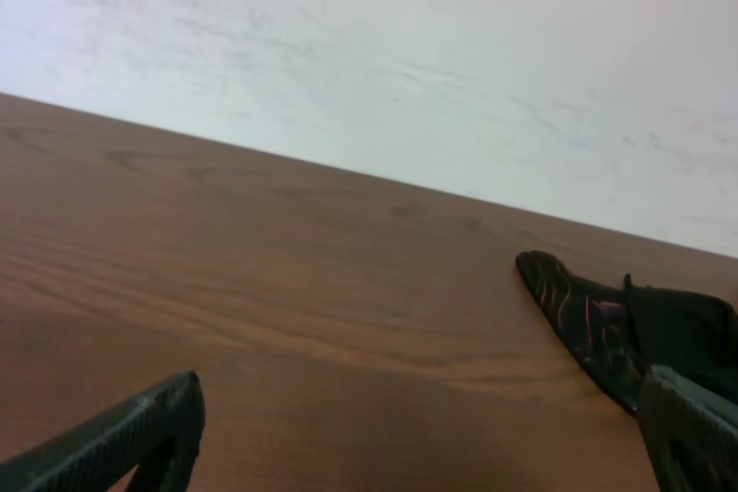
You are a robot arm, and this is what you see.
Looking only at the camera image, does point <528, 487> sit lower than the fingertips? yes
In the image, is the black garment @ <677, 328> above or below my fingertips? above
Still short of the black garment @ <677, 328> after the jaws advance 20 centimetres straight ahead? yes
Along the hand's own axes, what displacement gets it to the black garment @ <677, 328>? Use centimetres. 23.8 centimetres right, 16.8 centimetres down, 26.6 centimetres forward
